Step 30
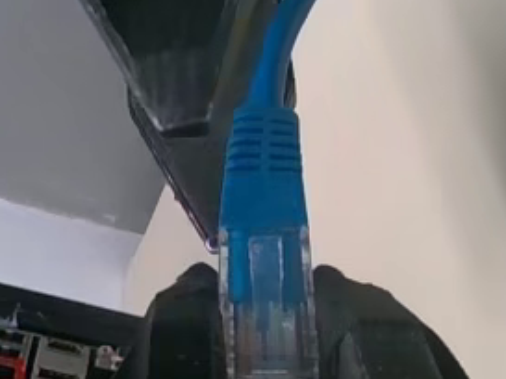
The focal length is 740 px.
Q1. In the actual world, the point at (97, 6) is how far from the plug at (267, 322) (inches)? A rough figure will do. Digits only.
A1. 2

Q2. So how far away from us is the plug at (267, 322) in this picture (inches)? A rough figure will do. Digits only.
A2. 3

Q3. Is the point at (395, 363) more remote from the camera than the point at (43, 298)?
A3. No

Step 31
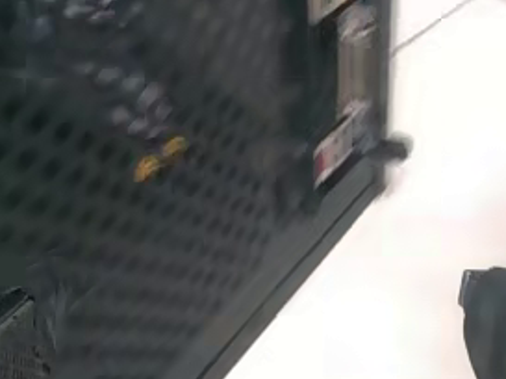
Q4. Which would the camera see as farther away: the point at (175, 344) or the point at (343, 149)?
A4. point at (343, 149)

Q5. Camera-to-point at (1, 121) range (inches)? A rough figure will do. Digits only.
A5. 5

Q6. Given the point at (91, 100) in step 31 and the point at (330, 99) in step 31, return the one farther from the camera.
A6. point at (330, 99) in step 31

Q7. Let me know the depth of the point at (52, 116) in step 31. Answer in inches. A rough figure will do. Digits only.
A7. 6

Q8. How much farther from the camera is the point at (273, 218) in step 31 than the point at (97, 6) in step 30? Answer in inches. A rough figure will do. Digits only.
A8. 6

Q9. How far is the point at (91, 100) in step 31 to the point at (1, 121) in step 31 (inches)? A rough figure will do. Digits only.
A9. 1

